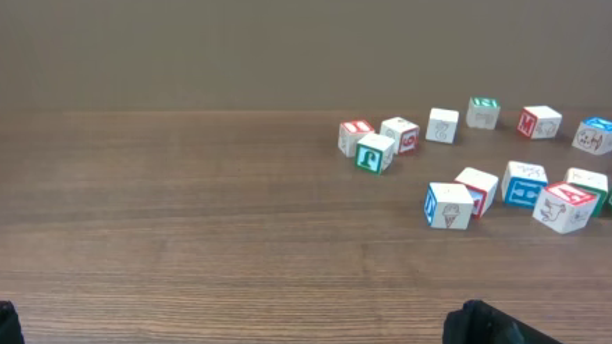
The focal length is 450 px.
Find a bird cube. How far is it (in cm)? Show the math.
Position in the image: (449, 199)
Endpoints: (447, 227), (450, 184)
Size in pixels = √((450 − 447)² + (227 − 184)²) = 43 px
Physical size ≈ 3.7 cm
Depth = focal length × physical size ÷ size in pixels = 450 × 3.7 ÷ 43 = 38.7 cm
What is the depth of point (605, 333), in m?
0.292
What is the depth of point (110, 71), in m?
0.605
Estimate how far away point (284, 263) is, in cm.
35.7
